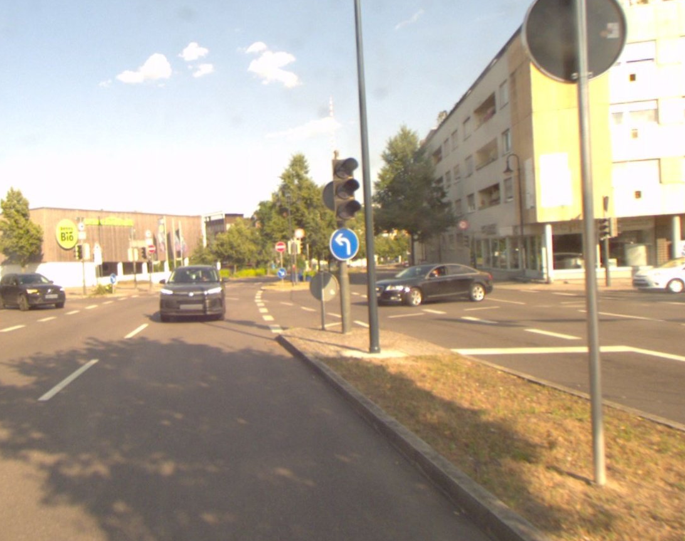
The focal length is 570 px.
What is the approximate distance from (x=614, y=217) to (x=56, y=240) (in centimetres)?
4627

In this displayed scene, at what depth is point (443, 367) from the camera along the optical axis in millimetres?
8549

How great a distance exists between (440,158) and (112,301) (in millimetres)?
38964

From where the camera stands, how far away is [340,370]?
8208 millimetres

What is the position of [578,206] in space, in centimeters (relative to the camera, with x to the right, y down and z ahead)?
(1055, -307, 3120)

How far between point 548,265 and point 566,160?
5469 mm

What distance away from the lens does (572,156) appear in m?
31.2

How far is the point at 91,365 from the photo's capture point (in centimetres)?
909

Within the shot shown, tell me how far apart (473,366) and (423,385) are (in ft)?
6.64

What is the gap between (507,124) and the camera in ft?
119

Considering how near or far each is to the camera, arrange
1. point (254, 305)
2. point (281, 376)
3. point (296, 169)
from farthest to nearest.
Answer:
point (296, 169), point (254, 305), point (281, 376)

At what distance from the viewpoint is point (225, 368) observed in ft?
29.5

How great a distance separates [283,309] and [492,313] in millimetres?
6627

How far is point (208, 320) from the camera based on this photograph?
1681 centimetres

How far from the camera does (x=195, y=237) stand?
76586mm

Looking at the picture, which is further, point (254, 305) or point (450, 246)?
point (450, 246)

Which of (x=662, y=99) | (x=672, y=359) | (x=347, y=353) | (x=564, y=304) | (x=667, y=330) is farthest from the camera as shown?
(x=662, y=99)

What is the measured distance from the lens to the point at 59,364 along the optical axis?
30.1 ft

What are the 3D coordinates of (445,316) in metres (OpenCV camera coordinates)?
(2.61, 1.31, 17.49)

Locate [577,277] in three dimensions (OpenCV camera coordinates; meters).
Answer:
(11.30, 0.38, 33.44)

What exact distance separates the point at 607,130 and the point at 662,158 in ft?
8.86

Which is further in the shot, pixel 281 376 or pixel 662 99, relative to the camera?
pixel 662 99
